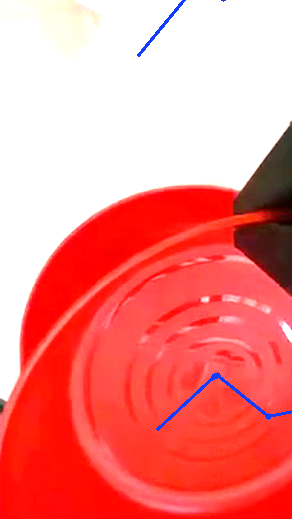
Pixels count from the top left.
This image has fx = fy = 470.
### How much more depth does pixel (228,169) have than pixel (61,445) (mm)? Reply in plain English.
68 mm, approximately.

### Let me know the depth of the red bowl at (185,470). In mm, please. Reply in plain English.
Around 144 mm.

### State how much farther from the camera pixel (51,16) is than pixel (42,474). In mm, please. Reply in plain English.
Pixel (51,16) sits 219 mm further back.

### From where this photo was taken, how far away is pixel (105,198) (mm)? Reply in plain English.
I'd estimate 208 mm.

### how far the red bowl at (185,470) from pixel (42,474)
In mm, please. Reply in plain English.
approx 46 mm

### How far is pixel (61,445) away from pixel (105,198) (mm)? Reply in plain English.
Roughly 111 mm in a straight line.

